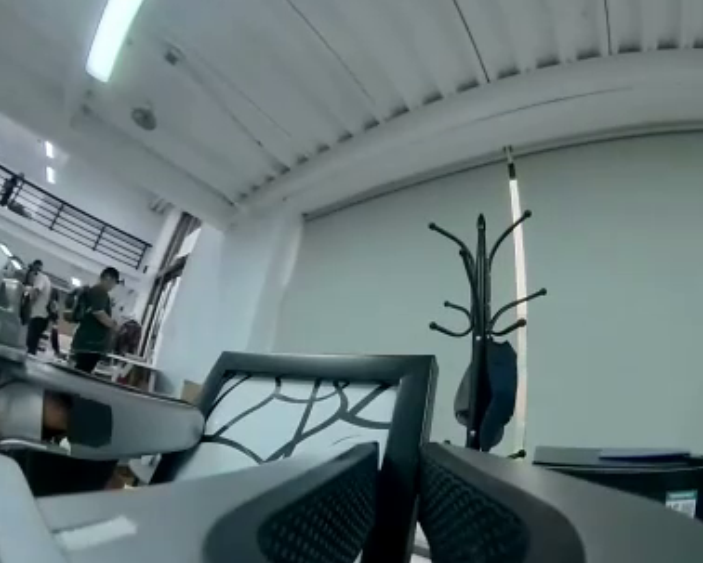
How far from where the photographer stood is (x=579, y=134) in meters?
1.102

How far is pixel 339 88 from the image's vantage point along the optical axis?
155.7 centimetres

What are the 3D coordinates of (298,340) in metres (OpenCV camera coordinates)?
(-0.349, 0.381, 1.817)

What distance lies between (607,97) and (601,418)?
1.472m

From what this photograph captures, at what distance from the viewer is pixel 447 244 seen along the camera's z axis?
1387 mm

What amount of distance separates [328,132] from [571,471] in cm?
214.2

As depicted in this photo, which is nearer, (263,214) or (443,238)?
(443,238)

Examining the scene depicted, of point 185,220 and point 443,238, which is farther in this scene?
point 185,220

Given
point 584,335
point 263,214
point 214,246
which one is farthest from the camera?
point 214,246

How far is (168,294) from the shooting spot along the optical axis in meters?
4.650

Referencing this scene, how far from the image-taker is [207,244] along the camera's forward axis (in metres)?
3.205

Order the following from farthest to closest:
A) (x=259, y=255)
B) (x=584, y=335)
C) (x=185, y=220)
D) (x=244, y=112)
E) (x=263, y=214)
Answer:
(x=185, y=220)
(x=263, y=214)
(x=259, y=255)
(x=244, y=112)
(x=584, y=335)

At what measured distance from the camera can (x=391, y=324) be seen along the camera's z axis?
4.649 ft

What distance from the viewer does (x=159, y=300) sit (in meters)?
4.966

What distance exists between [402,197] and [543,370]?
4.204 feet

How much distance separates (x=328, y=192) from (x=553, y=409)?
6.412 feet

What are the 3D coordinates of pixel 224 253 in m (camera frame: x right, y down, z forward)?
(-1.247, -0.280, 2.728)

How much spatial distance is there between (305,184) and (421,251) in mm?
1110

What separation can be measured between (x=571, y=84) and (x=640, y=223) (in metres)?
0.748

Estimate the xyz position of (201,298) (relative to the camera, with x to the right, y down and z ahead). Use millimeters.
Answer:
(-1487, 147, 2714)

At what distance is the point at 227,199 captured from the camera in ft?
9.197

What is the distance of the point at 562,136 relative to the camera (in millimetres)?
1160

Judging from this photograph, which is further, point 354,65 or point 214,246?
point 214,246
